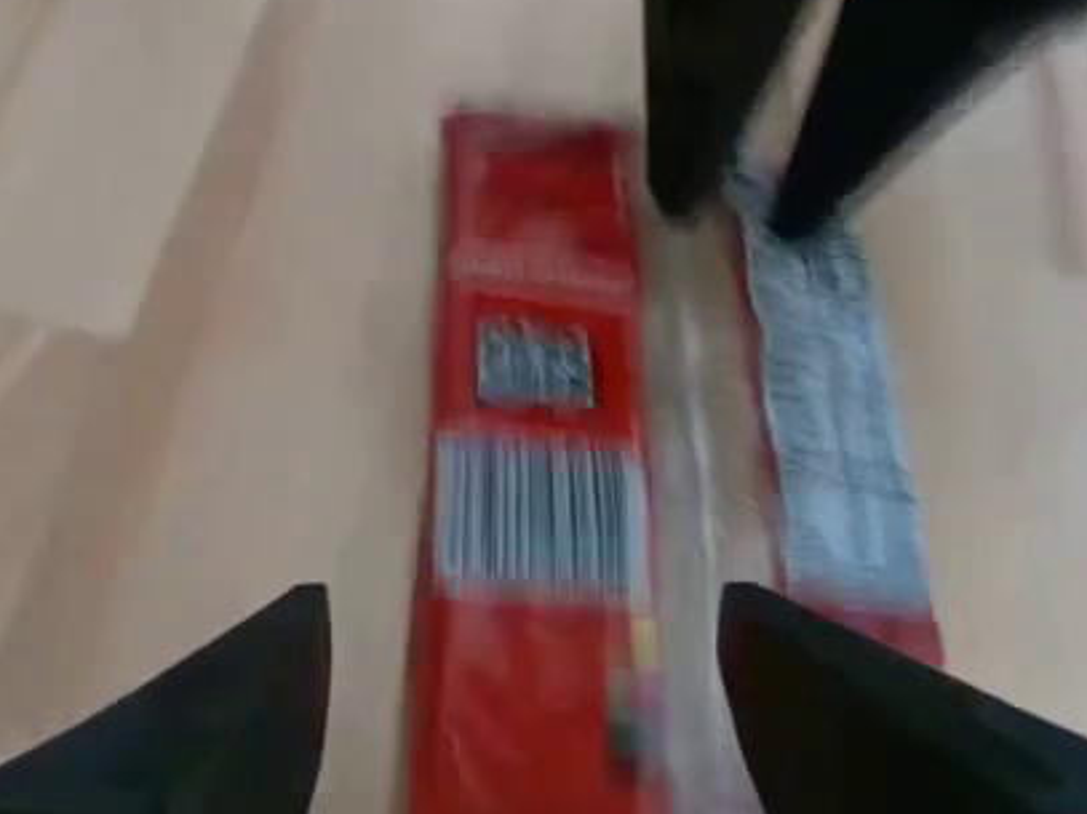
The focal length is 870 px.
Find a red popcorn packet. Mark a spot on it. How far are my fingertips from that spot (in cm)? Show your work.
Where the fingertips would meet: pixel (538, 615), depth ≈ 10.9 cm
Red popcorn packet: pixel (532, 673), depth ≈ 14.9 cm
Forward = object depth - fingertip depth = 14.9 - 10.9 = 4.0 cm
Right of the fingertips ≈ 0.3 cm
Down from the fingertips ≈ 1.7 cm
Total distance = sqrt(forward^2 + right^2 + down^2) = sqrt(4.0^2 + 0.3^2 + 1.7^2) = 4.4 cm
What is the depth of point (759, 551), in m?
0.17
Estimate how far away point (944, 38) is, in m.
0.16
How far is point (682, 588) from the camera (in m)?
0.17
